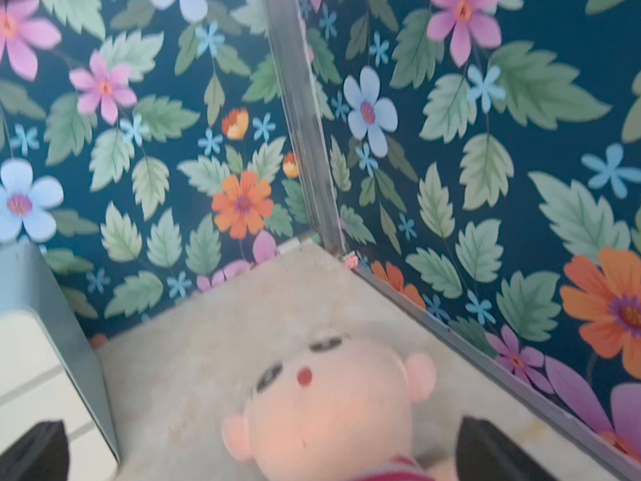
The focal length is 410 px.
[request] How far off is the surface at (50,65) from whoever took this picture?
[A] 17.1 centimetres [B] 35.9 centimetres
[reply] [B] 35.9 centimetres
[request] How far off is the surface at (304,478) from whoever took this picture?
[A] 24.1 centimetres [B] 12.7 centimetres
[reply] [A] 24.1 centimetres
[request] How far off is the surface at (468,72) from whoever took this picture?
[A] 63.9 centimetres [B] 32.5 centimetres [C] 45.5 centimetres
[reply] [B] 32.5 centimetres
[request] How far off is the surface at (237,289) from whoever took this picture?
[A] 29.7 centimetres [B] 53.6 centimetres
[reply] [B] 53.6 centimetres
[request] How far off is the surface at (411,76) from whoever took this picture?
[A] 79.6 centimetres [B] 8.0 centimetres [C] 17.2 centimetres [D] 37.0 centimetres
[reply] [D] 37.0 centimetres
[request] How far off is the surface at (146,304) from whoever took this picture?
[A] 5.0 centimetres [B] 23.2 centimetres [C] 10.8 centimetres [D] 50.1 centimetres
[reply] [D] 50.1 centimetres
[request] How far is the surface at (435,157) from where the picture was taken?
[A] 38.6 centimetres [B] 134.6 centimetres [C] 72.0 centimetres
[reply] [A] 38.6 centimetres
